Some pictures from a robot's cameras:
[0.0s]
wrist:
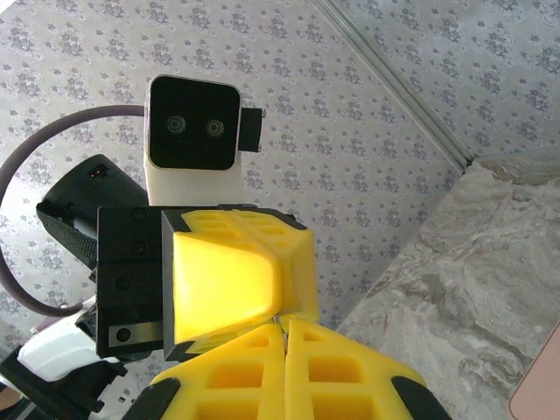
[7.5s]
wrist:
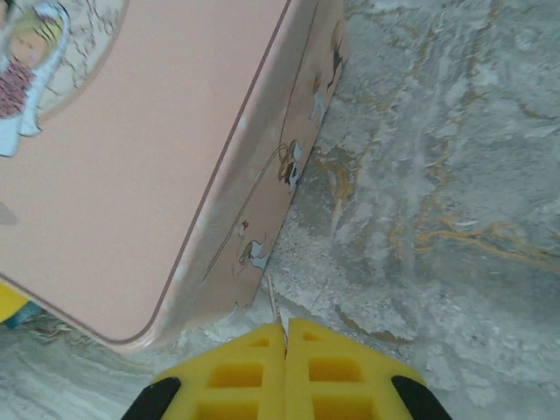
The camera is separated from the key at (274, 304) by 18.5 centimeters.
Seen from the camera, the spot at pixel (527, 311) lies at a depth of 15.5 centimeters.
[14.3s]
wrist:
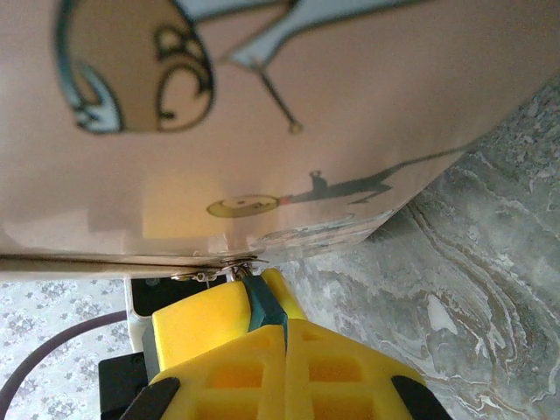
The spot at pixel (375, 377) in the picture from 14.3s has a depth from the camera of 6.3 centimeters.
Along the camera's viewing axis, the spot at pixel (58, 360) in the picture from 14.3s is 66.2 centimeters out.
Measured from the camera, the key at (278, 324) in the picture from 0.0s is 9.0 centimeters away.
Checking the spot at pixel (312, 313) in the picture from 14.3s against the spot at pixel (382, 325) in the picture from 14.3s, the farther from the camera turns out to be the spot at pixel (312, 313) in the picture from 14.3s.
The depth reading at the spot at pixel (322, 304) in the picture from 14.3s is 42.4 centimeters.
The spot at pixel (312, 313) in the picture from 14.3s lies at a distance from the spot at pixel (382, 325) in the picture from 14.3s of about 28.6 centimeters.
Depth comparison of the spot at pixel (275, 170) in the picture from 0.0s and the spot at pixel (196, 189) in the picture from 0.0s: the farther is the spot at pixel (275, 170) in the picture from 0.0s.
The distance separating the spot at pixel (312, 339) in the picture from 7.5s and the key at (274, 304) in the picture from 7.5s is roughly 10.7 centimeters.
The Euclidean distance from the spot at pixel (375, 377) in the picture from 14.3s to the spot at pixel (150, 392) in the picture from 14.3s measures 4.1 centimeters.
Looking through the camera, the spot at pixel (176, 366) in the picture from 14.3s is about 6.9 centimeters away.
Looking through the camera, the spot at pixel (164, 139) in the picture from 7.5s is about 11.0 centimeters away.
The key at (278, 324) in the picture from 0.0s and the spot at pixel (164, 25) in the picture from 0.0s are 77.6 centimeters apart.
